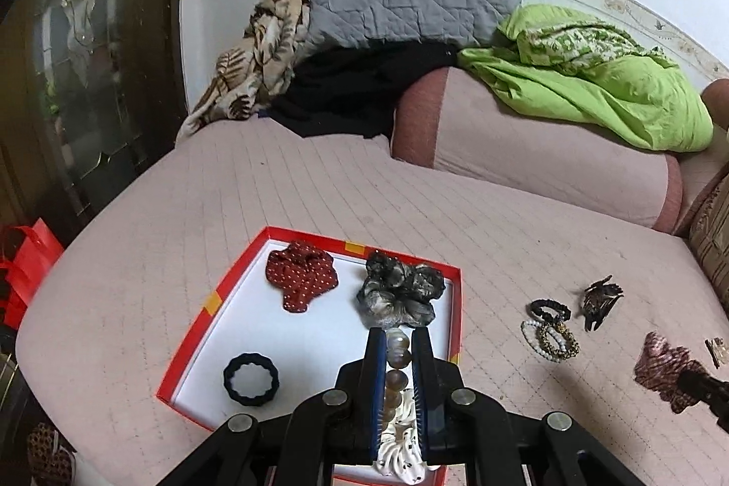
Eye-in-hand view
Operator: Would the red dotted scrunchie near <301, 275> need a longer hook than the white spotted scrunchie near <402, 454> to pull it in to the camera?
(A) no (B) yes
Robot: B
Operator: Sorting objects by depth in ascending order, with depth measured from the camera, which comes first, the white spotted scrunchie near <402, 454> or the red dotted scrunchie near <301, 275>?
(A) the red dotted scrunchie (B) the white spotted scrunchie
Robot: B
